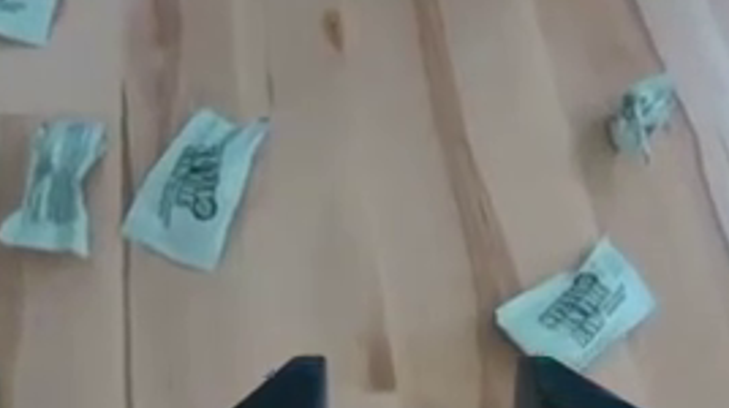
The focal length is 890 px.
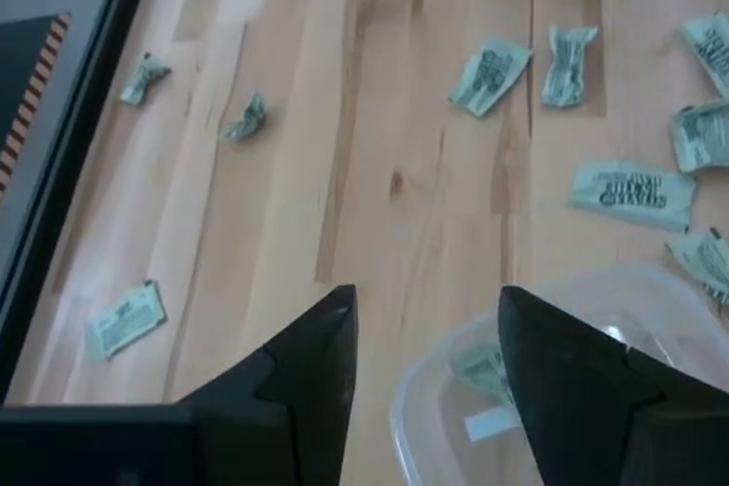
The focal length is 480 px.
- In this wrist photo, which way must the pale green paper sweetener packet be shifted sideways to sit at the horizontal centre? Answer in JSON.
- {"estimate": "left"}
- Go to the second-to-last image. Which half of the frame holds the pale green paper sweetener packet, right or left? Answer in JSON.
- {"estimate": "right"}
